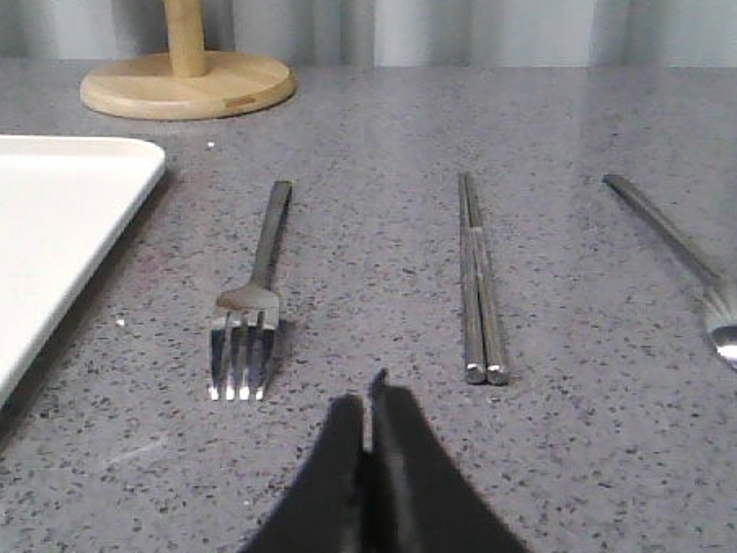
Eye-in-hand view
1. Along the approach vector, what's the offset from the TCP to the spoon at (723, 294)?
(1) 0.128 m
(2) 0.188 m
(2)
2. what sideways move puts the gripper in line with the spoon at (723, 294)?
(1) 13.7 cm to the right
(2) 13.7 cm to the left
(1)
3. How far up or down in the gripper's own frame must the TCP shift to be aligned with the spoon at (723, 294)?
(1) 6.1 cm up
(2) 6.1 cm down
(2)
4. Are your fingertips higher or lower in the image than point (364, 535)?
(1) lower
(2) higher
(2)
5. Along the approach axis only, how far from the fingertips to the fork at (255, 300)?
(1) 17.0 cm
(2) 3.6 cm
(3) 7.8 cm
(1)
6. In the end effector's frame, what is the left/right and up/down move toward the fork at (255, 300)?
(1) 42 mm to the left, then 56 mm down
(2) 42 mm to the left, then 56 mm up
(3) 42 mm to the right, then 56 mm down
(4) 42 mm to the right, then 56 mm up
(1)
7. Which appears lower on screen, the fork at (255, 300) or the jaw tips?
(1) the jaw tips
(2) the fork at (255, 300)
(1)
